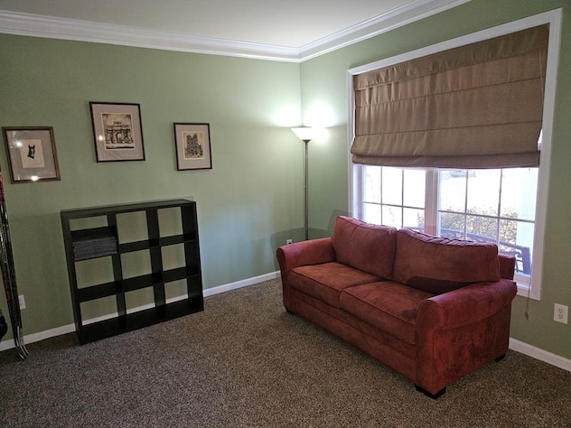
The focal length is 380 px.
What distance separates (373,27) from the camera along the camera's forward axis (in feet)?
11.0

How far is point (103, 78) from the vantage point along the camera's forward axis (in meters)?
3.23

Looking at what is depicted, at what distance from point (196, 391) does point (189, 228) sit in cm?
160

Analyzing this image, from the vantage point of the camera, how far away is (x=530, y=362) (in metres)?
2.56

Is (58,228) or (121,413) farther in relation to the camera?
(58,228)

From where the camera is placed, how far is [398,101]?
3262mm

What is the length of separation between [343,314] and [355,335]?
166mm

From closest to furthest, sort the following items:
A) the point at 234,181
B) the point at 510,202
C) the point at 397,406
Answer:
the point at 397,406
the point at 510,202
the point at 234,181

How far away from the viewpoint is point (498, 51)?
8.31ft

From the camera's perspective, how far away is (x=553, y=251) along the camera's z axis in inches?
96.1

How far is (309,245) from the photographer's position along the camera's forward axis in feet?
11.4

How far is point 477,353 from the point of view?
2374 millimetres

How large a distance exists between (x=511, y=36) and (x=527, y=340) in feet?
6.81

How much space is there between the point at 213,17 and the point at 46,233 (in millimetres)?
2239

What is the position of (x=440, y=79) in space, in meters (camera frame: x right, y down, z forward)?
(1.20, -1.03, 2.91)

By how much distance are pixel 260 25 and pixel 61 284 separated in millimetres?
2832

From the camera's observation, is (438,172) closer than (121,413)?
No

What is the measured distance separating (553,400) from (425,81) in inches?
92.2

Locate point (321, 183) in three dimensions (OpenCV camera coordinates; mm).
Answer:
(404, -342, 4265)

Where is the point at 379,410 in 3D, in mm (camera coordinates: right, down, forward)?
(542, 1128, 2162)

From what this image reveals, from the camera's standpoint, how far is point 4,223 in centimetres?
286

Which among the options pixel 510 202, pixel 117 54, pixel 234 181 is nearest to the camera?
pixel 510 202

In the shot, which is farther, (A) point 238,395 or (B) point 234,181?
(B) point 234,181
